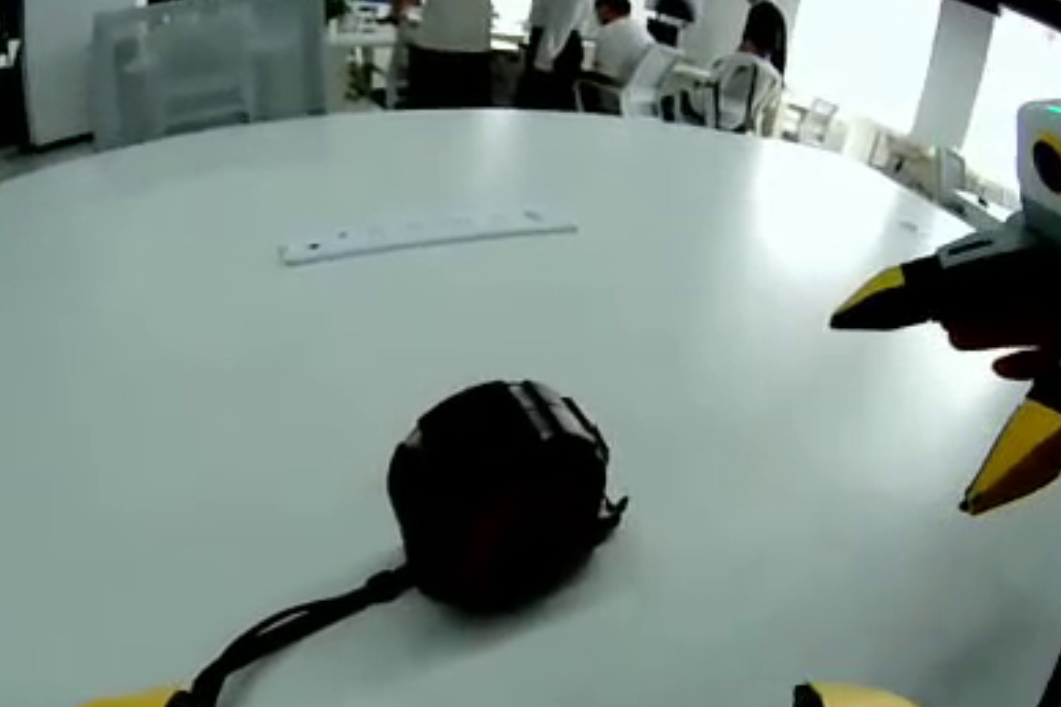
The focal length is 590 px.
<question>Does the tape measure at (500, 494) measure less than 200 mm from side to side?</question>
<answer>yes</answer>
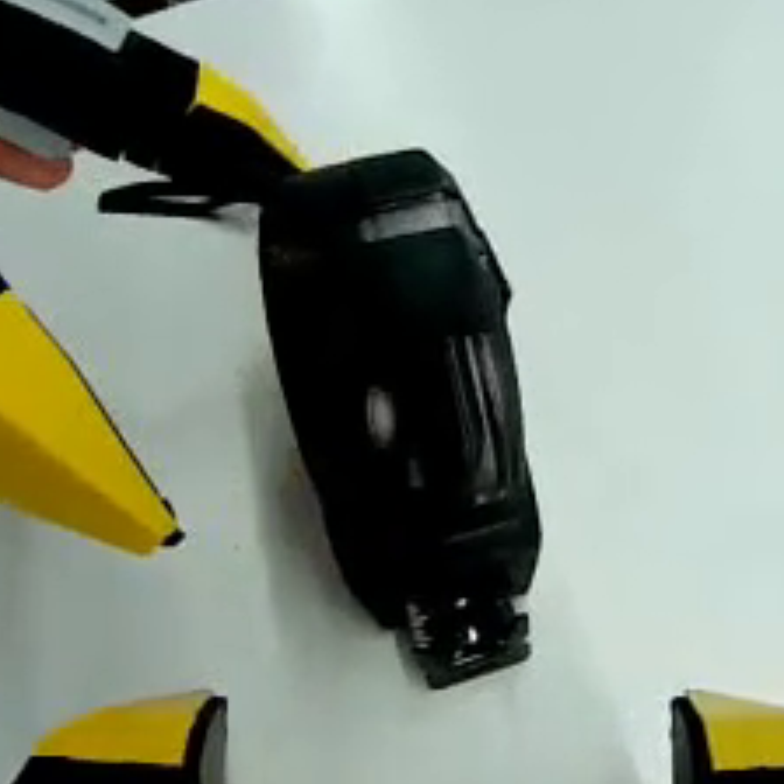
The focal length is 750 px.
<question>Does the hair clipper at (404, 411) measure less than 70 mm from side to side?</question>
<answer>yes</answer>
